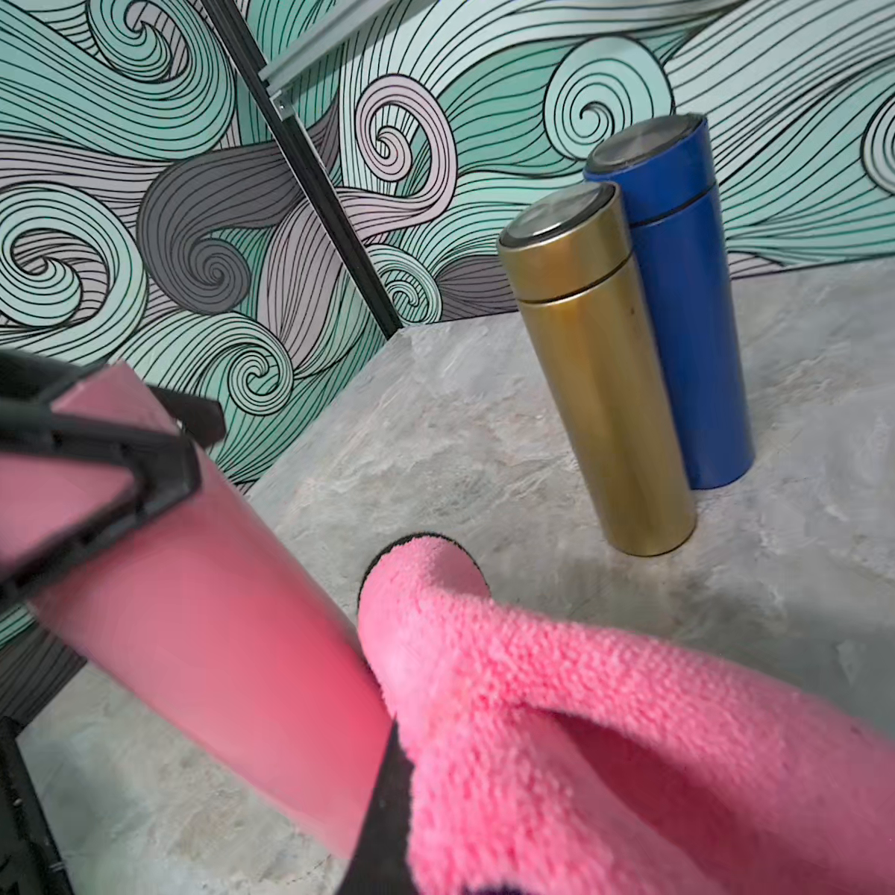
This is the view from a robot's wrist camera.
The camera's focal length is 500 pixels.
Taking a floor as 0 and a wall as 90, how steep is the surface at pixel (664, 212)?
About 89 deg.
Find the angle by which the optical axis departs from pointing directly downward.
About 58 deg.
